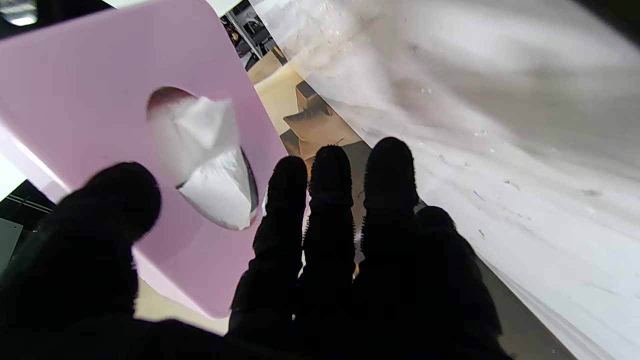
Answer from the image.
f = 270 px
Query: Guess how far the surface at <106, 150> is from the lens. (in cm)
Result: 11.0cm
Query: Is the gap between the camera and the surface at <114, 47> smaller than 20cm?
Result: yes
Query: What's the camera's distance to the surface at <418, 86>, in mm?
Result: 217mm
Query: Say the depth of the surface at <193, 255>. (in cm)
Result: 13.7cm
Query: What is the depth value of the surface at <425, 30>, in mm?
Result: 162mm
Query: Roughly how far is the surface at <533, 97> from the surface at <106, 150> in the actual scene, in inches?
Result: 7.5in
